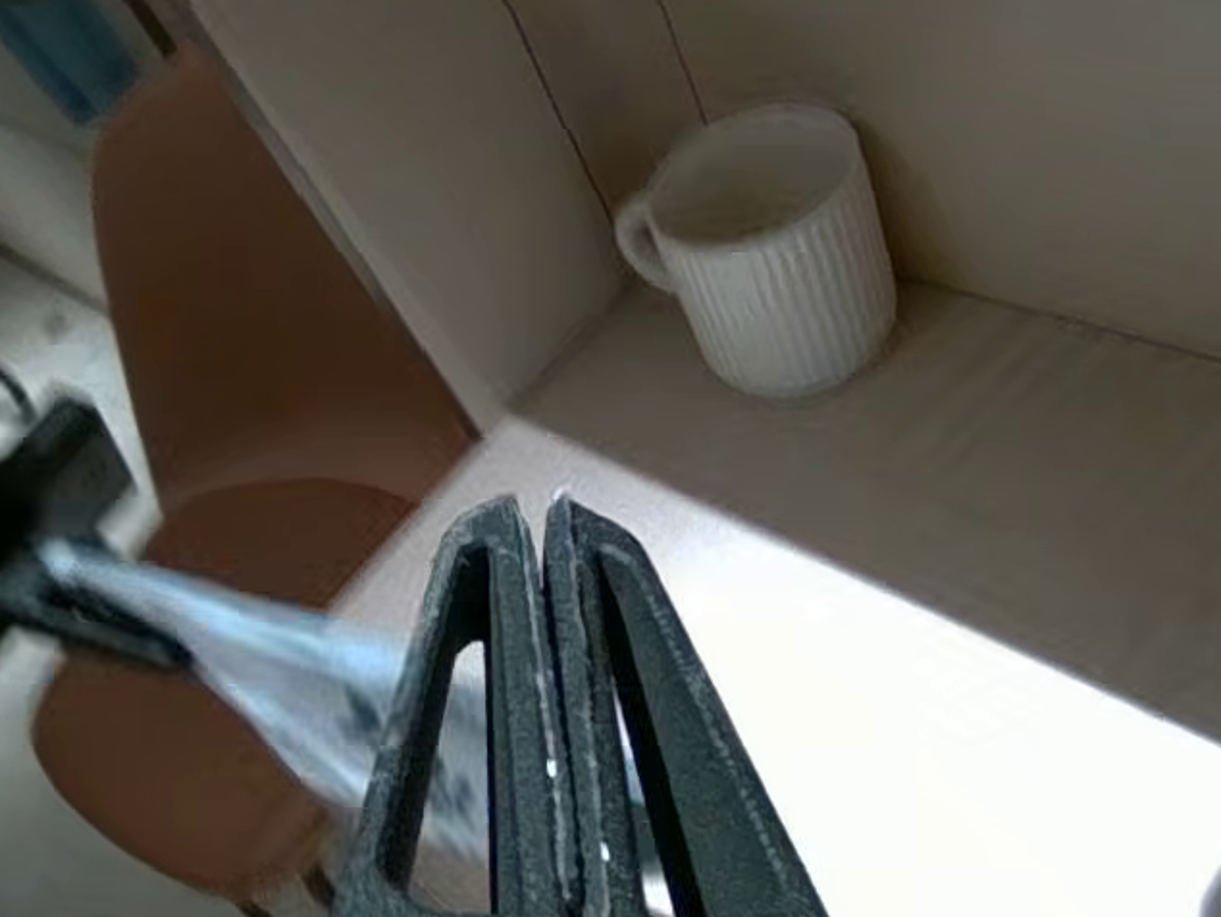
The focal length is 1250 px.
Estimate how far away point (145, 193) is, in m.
1.029
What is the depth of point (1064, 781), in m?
0.417
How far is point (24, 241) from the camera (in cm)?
237.4
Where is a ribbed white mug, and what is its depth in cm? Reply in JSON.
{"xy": [796, 332], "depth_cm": 53.8}
